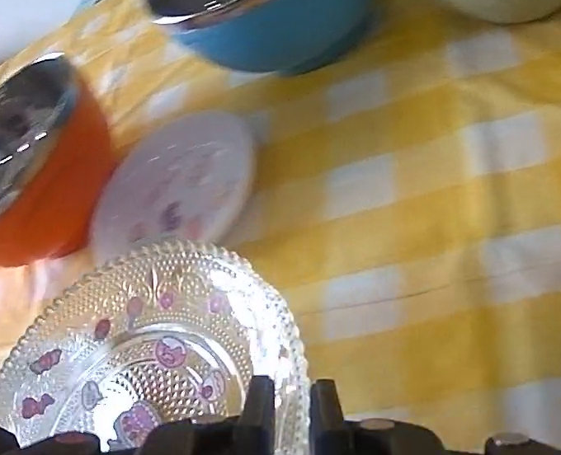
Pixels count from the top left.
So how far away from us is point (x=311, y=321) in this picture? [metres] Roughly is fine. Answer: 0.23 metres
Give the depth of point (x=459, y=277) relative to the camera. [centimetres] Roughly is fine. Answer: 21 centimetres
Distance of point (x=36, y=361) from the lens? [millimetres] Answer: 197 millimetres
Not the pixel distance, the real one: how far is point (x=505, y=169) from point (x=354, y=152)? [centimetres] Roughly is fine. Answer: 7 centimetres
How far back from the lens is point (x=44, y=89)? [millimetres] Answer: 334 millimetres
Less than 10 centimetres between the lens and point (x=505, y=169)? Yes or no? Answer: No
